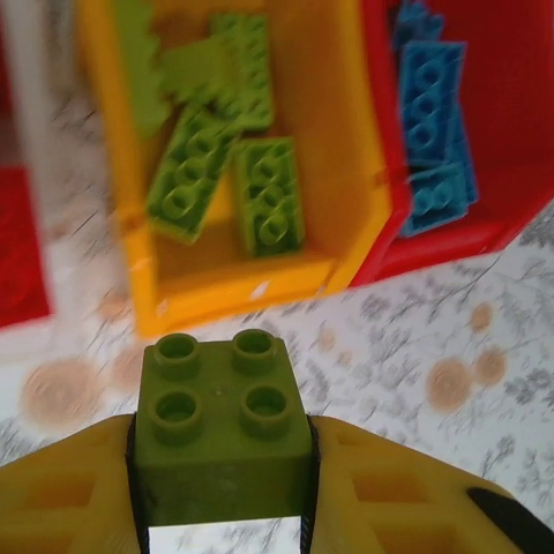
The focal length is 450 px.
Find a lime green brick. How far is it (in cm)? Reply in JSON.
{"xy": [224, 441], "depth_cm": 7.8}
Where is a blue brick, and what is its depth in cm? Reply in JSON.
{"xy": [432, 66], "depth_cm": 24.5}
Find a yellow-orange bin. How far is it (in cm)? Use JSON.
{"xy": [182, 285], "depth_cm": 21.8}
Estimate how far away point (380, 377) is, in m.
0.300
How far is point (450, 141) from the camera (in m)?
0.279
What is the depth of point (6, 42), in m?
0.156
